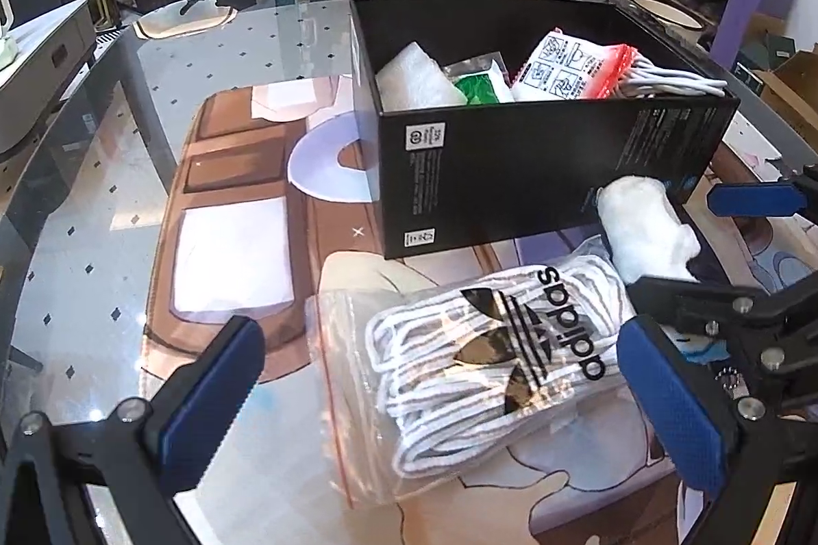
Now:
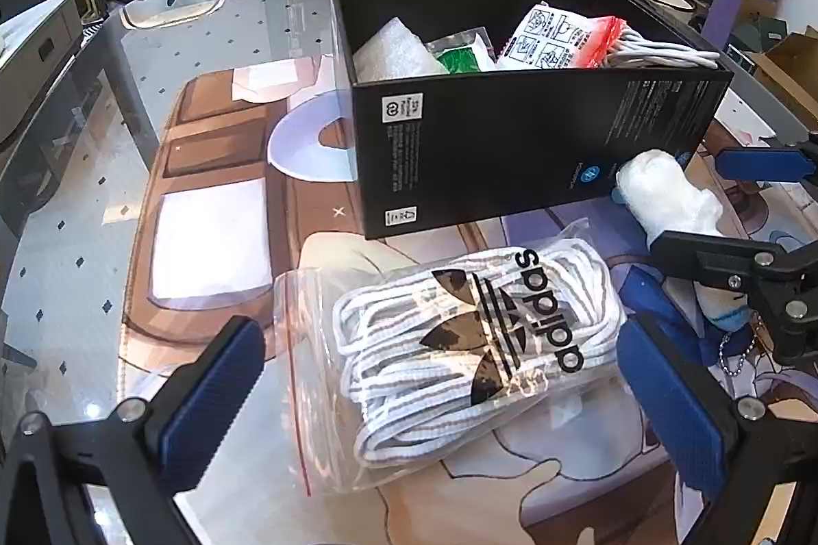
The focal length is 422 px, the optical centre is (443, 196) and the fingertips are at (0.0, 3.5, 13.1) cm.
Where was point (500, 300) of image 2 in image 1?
[526, 315]
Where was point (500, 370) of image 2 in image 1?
[529, 381]
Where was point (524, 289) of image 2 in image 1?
[547, 304]
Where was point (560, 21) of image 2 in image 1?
[573, 49]
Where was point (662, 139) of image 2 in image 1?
[670, 164]
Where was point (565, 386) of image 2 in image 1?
[580, 396]
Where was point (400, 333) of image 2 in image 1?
[433, 350]
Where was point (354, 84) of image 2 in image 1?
[380, 113]
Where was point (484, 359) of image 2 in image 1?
[513, 371]
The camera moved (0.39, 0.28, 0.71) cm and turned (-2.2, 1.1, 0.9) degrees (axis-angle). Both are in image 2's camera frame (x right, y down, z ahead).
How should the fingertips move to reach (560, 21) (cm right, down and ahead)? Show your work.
Same point in image 1: (573, 49)
Lens distortion: too large to triangulate
Depth ≈ 19.3 cm
Right of the camera ≈ 5.9 cm
Down from the camera ≈ -8.8 cm
Offset = (right, down, depth) - fingertips = (5.9, -8.8, 19.3) - (0.0, 3.5, 13.1) = (5.9, -12.3, 6.2) cm
If I closed now, would that point be between the fingertips? no
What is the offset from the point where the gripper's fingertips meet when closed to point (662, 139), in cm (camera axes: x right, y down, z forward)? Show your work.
Same point in image 1: (670, 164)
Lens distortion: too large to triangulate
Depth ≈ 18.2 cm
Right of the camera ≈ 10.5 cm
Down from the camera ≈ -2.8 cm
Offset = (right, down, depth) - fingertips = (10.5, -2.8, 18.2) - (0.0, 3.5, 13.1) = (10.5, -6.3, 5.1) cm
If I closed now, would that point be between the fingertips? no
